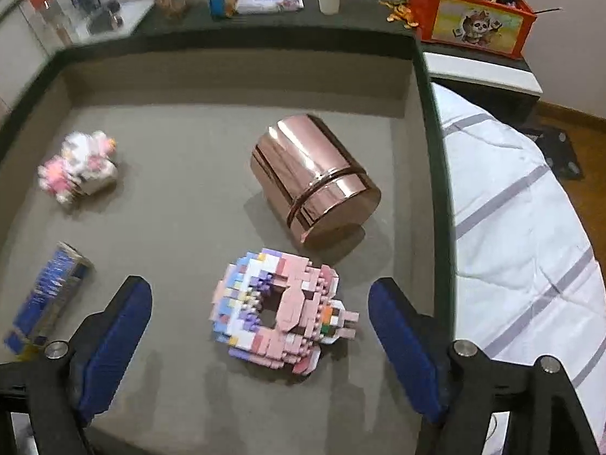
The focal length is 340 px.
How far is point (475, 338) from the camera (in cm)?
13.2
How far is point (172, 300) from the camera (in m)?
0.165
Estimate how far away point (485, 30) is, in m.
0.634
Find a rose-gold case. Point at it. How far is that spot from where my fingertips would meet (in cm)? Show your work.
Where the fingertips would meet: at (261, 287), depth ≈ 12.9 cm
Rose-gold case: at (320, 191), depth ≈ 13.7 cm
Ahead = object depth − fingertip depth = 13.7 − 12.9 = 0.8 cm
Right of the fingertips ≈ 2.4 cm
Down from the fingertips ≈ -3.8 cm
Total distance = √(ahead² + right² + down²) = √(0.8² + 2.4² + (-3.8)²) = 4.6 cm
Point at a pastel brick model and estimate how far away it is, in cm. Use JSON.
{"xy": [311, 316], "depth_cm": 13.1}
